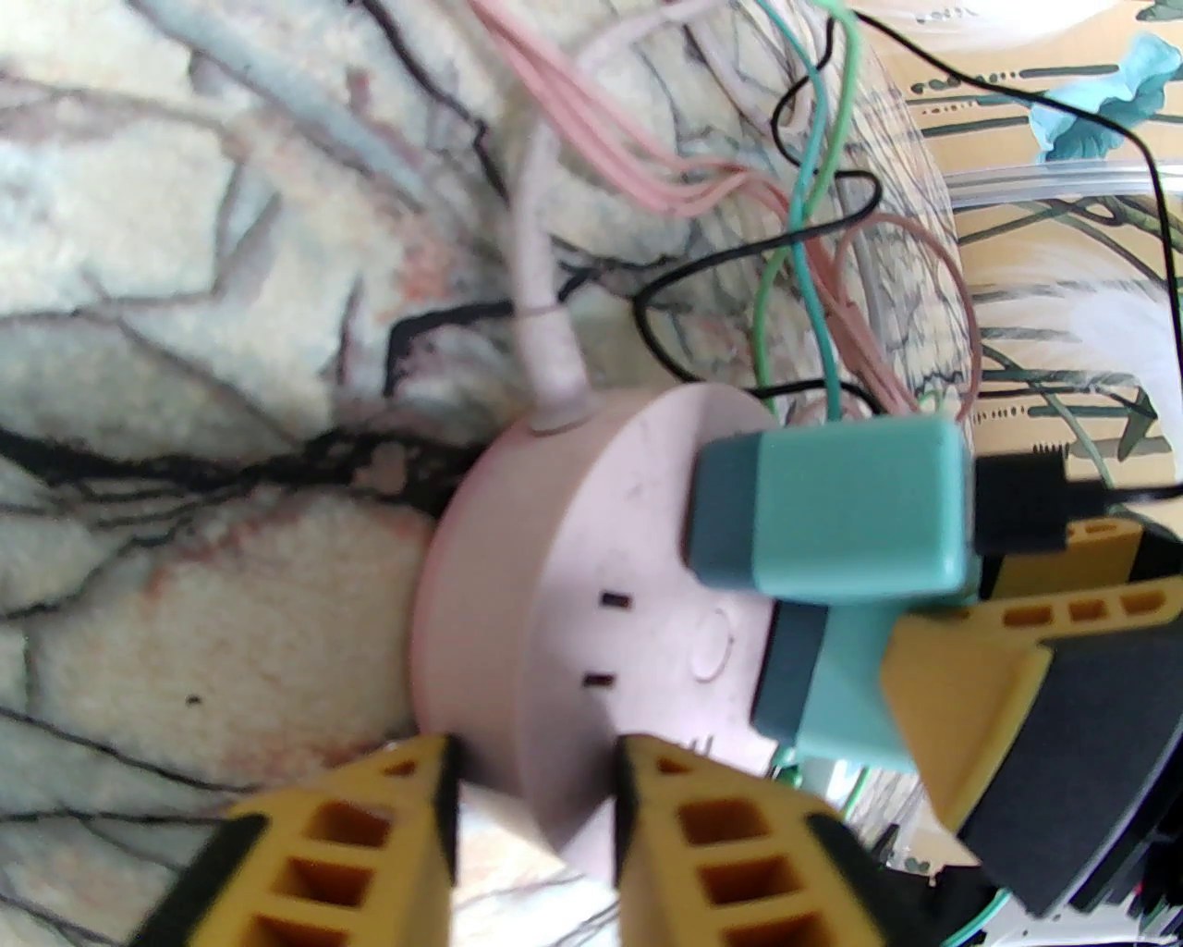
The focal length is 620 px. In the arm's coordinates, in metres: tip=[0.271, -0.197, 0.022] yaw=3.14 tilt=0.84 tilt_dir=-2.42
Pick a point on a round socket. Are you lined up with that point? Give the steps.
Round socket: at (573, 573)
Where the gripper would land if it went straight down: (506, 740)
Gap right in the picture ≈ 0.002 m
Gap up in the picture ≈ 0.029 m
Picture right, in the arm's axes = (cos(yaw), sin(yaw)) = (cos(3.14), sin(3.14)) = (-1.000, 0.002)
Picture up, in the arm's axes = (-sin(yaw), cos(yaw)) = (-0.002, -1.000)
Move = gap right * picture right + gap up * picture up = 0.002 * (-1.000, 0.002) + 0.029 * (-0.002, -1.000) = (-0.002, -0.029) m
Target = tip + move = (0.271, -0.197) + (-0.002, -0.029) = (0.269, -0.226) m
Length of the move = sqrt((-0.002)^2 + (-0.029)^2) = 0.029 m
Lined up (within 0.02 m)? 0.029 >= 0.02, so no
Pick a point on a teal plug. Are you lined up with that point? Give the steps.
Teal plug: at (832, 509)
Where the gripper would land if it went straight down: (506, 740)
Gap right in the picture ≈ 0.024 m
Gap up in the picture ≈ 0.038 m
Picture right, in the arm's axes = (cos(yaw), sin(yaw)) = (cos(3.14), sin(3.14)) = (-1.000, 0.002)
Picture up, in the arm's axes = (-sin(yaw), cos(yaw)) = (-0.002, -1.000)
Move = gap right * picture right + gap up * picture up = 0.024 * (-1.000, 0.002) + 0.038 * (-0.002, -1.000) = (-0.024, -0.038) m
Target = tip + move = (0.271, -0.197) + (-0.024, -0.038) = (0.247, -0.235) m
Length of the move = sqrt((-0.024)^2 + (-0.038)^2) = 0.045 m
Lined up (within 0.02 m)? 0.045 >= 0.02, so no
